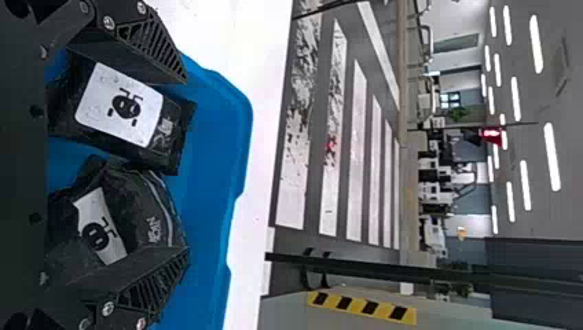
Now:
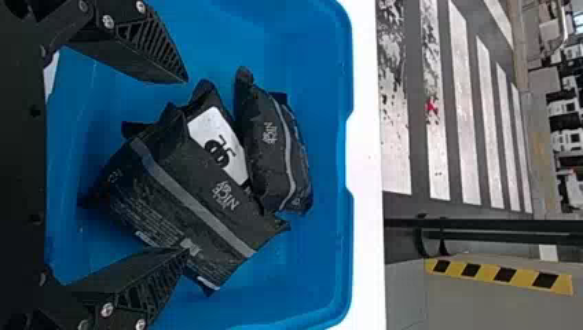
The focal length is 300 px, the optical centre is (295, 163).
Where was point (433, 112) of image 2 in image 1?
[331, 154]
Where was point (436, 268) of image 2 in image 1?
[315, 301]
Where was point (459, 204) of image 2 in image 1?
[343, 240]
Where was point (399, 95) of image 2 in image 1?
[303, 136]
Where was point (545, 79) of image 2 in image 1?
[418, 139]
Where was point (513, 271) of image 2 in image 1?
[376, 304]
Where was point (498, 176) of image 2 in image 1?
[376, 217]
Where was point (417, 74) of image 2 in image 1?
[321, 120]
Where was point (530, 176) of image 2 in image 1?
[400, 218]
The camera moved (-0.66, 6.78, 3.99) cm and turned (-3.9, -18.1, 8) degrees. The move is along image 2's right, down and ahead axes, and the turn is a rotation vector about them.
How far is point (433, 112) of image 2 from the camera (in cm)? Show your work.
Match in image 1: (331, 154)
Lens distortion: small
Corrected for the turn = (331, 154) rotated by (3.9, 18.1, -8) degrees = (431, 119)
Parallax in y = 119 - 112 = 7 px, too small to triangulate
Estimated depth ~ 259.6 cm
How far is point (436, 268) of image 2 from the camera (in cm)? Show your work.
Match in image 1: (315, 301)
Lens distortion: small
Corrected for the turn = (315, 301) rotated by (3.9, 18.1, -8) degrees = (433, 276)
Parallax in y = 276 - 268 = 8 px, too small to triangulate
Estimated depth ~ 215.2 cm
